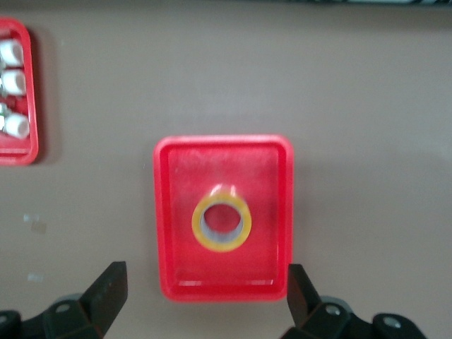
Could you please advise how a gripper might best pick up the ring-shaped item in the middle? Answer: Grip it gently by its outer sides.
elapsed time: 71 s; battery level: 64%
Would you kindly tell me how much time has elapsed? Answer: 71 s
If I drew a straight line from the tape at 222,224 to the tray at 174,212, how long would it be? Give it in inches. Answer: Looks like 4.0 inches.
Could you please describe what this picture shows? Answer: A roll of yellowish tape sits in a red tray on a grey surface, with black gripper fingers at the bottom edge and part of another red tray holding white and silver items at the left.
